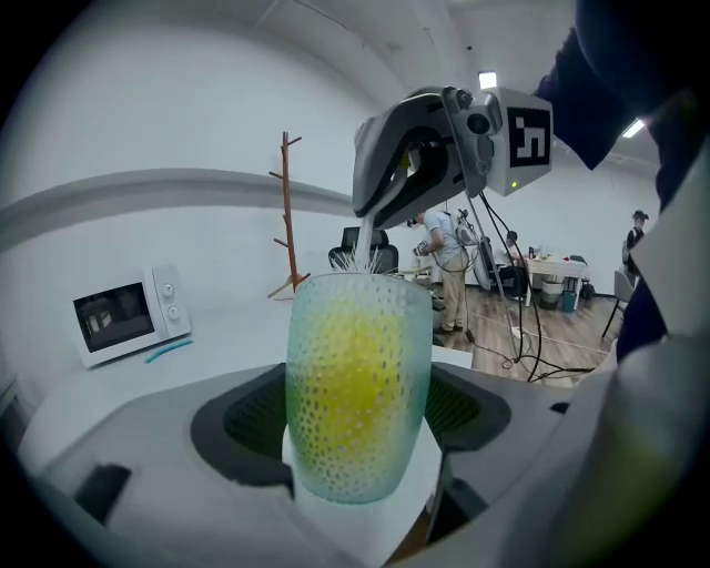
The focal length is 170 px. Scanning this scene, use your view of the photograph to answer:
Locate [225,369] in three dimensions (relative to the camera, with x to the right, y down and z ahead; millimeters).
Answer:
(-282, 190, 290)

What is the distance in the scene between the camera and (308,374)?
0.061m

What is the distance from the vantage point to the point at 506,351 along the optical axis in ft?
4.003

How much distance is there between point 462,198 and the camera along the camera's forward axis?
3055 mm

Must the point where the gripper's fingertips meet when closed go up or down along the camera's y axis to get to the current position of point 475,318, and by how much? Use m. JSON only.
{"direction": "down", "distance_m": 0.426}

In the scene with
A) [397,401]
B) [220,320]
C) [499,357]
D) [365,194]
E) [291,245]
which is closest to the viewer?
[397,401]

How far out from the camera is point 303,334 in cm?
6.6

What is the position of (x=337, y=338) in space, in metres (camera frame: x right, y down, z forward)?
(-0.006, 0.021, 0.061)

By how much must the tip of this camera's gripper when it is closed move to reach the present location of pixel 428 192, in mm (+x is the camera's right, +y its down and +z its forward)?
(55, -131, 15)

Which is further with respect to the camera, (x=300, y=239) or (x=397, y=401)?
(x=300, y=239)

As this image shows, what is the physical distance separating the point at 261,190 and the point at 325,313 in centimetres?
122.1

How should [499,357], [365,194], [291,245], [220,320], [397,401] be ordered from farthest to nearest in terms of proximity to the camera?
[499,357], [291,245], [220,320], [365,194], [397,401]

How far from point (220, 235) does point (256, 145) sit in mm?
579

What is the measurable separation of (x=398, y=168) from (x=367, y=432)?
17.4 cm

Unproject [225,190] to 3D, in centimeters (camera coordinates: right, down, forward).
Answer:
(-75.3, -54.6, 76.1)

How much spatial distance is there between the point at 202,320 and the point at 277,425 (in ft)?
2.631

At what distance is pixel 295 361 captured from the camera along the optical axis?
0.215ft

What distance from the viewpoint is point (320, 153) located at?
1.102m

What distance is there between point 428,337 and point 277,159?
1.249 meters

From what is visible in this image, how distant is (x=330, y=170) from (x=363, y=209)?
1.385 m

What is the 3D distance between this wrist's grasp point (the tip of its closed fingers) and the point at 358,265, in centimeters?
6.6

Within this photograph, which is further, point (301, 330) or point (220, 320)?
point (220, 320)

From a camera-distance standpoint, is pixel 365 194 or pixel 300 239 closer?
pixel 365 194

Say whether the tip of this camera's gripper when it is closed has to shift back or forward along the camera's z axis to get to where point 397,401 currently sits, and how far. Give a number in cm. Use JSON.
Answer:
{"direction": "back", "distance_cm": 5.4}

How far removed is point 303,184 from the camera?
3.392 feet

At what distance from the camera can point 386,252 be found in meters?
1.232

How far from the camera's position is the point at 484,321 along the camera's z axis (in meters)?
1.859
